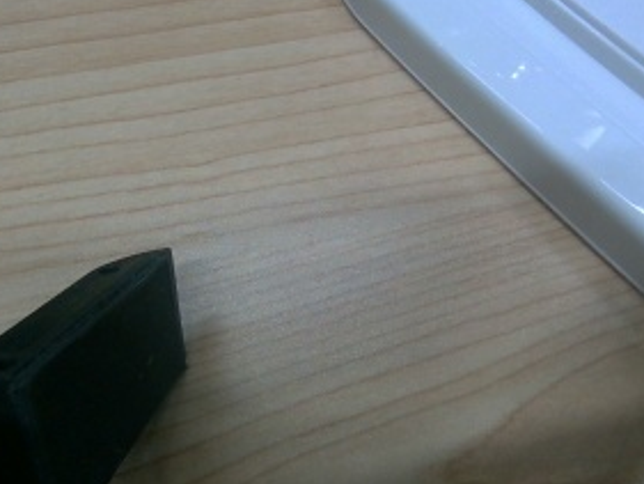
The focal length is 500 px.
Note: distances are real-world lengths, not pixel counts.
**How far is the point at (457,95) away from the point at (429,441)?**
Best guess: 8.3 cm.

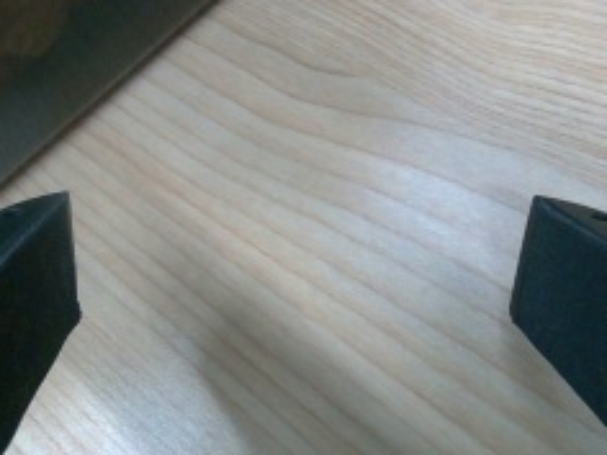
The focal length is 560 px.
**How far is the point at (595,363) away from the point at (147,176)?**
Best guess: 10.5 cm.

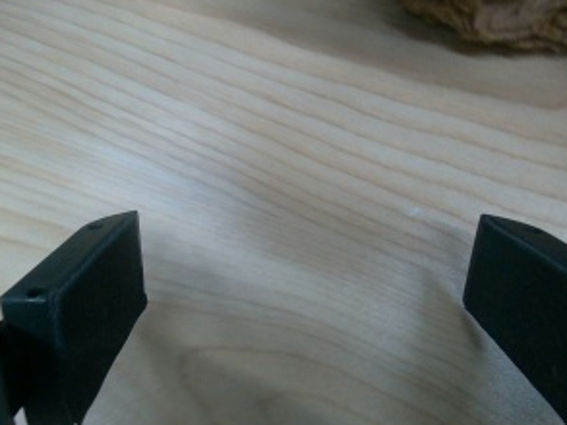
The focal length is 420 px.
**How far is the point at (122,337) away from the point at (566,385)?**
Best guess: 7.7 cm.

